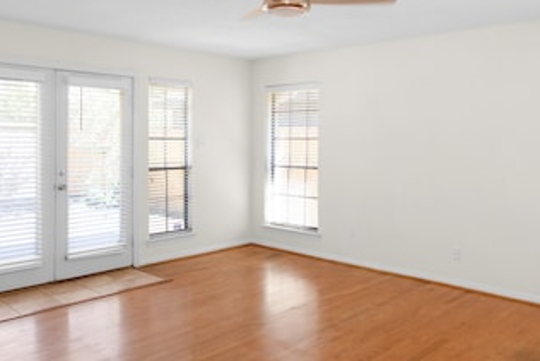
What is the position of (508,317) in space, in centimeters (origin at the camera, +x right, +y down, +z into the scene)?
(201, 113, 428)

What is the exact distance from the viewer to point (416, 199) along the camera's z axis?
5367mm

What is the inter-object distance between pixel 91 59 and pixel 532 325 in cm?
487

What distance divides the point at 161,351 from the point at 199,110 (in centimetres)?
341

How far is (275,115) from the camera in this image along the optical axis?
22.3 feet

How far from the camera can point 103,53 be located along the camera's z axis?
17.9 feet

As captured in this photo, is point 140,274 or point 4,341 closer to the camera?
point 4,341

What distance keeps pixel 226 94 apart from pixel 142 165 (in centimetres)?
152

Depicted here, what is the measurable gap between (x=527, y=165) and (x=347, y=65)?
2296 millimetres

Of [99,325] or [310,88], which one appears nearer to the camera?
[99,325]

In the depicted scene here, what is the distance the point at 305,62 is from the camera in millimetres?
6274

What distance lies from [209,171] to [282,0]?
3.94 m

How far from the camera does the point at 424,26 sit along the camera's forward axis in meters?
4.66

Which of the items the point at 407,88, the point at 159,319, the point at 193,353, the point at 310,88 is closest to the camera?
the point at 193,353

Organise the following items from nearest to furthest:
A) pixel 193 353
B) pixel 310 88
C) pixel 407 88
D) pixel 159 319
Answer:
pixel 193 353 < pixel 159 319 < pixel 407 88 < pixel 310 88

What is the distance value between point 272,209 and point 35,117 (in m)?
3.20

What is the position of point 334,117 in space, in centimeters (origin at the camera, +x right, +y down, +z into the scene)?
(79, -78, 604)

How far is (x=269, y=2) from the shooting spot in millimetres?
2961

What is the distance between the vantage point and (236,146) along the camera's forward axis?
6.93m

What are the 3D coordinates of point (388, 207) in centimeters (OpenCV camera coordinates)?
(133, 28, 562)

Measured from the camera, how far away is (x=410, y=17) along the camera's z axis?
14.2ft

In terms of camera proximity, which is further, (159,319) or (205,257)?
(205,257)

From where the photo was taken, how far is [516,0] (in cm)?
372
